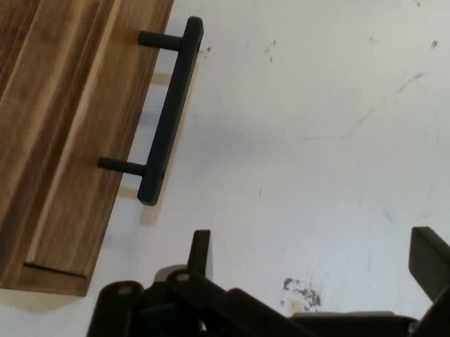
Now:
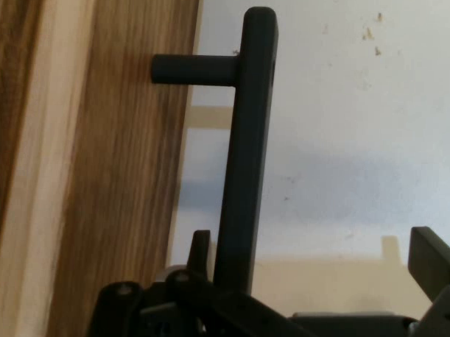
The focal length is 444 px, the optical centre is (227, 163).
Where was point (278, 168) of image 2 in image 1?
[212, 111]
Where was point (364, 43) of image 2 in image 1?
[265, 54]
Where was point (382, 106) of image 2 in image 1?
[270, 86]
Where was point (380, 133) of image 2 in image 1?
[267, 99]
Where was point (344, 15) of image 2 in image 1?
[257, 38]
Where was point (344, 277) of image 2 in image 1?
[239, 167]
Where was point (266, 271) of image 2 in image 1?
[198, 163]
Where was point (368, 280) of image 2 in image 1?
[251, 170]
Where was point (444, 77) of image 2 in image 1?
[302, 75]
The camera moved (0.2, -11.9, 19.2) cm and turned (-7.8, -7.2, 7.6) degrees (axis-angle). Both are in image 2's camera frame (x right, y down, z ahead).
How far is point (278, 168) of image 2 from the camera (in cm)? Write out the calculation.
Match in image 1: (212, 111)
Lens distortion: small
With the camera's turn undone = (212, 111) rotated by (7.8, 7.2, -7.6) degrees = (257, 47)
Shift in y = 47 - 168 = -121 px
Pixels from centre = 47 - 163 = -116 px
Depth = (focal length * move down - pixels from centre * move ahead) / shift = (444 * (-11.9) - (-116) * 19.2) / (-121) = (-5283.6 - (-2227.2)) / (-121) = -3056.4 / (-121) = 25.3 cm
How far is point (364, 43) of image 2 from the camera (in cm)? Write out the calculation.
Match in image 1: (265, 54)
Lens distortion: small
With the camera's turn undone = (265, 54) rotated by (7.8, 7.2, -7.6) degrees = (305, -23)
Shift in y = -23 - 43 = -66 px
Pixels from centre = -23 - 163 = -186 px
Depth = (focal length * move down - pixels from centre * move ahead) / shift = (444 * (-11.9) - (-186) * 19.2) / (-66) = (-5283.6 - (-3571.2)) / (-66) = -1712.4 / (-66) = 25.9 cm
